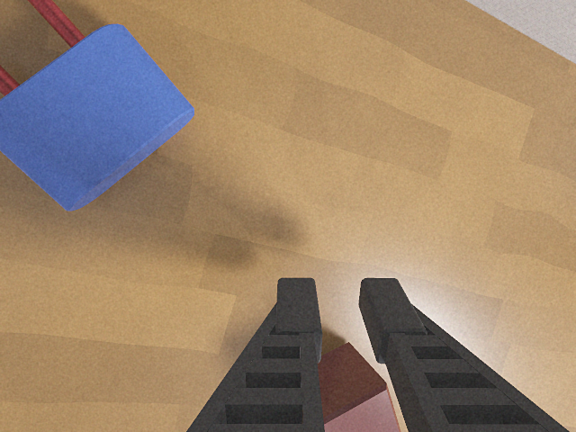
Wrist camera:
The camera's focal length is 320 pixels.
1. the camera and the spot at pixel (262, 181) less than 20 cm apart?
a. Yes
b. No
a.
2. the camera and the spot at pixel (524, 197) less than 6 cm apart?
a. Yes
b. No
b.
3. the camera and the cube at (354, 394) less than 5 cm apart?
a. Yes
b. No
b.
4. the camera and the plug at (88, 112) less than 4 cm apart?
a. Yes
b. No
b.
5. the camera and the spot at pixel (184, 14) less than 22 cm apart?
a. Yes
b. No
a.
